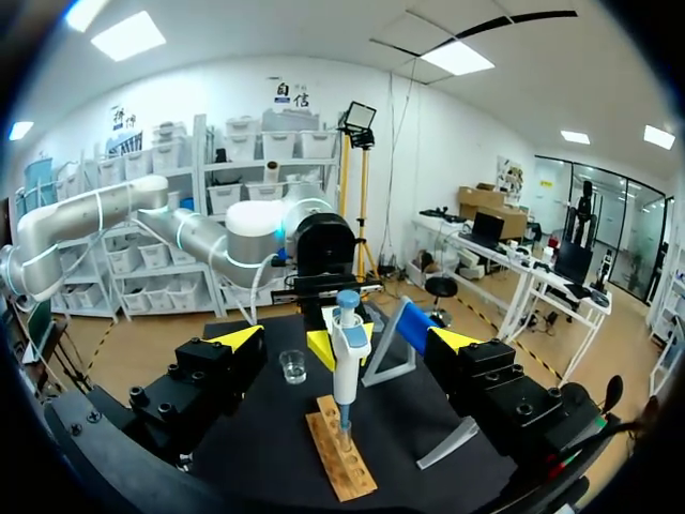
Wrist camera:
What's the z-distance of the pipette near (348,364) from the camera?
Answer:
approx. 0.18m
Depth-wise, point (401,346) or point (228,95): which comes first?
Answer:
point (401,346)
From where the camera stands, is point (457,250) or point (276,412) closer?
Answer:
point (276,412)
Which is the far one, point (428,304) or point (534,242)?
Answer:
point (534,242)
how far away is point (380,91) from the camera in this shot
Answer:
approx. 2.20m
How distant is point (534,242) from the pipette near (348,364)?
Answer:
approx. 5.51m
